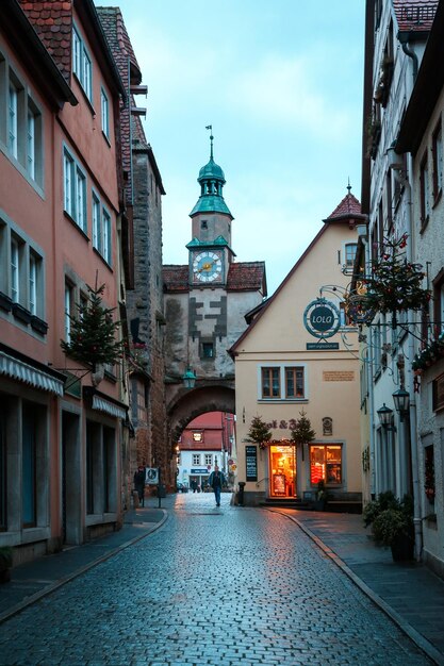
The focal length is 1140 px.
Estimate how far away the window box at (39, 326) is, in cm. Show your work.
Opposite edges: (30, 320), (47, 331)
Physical span ≈ 32.6 cm
Apparent span = √((47 - 30)² + (331 - 320)²) = 20 px
Depth = focal length × physical span / apparent span = 1140 × 32.6 / 20 = 1858.2 cm
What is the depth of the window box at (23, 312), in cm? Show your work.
Opposite edges: (12, 307), (30, 321)
Physical span ≈ 33.7 cm
Apparent span = √((30 - 12)² + (321 - 307)²) = 23 px
Depth = focal length × physical span / apparent span = 1140 × 33.7 / 23 = 1670.3 cm
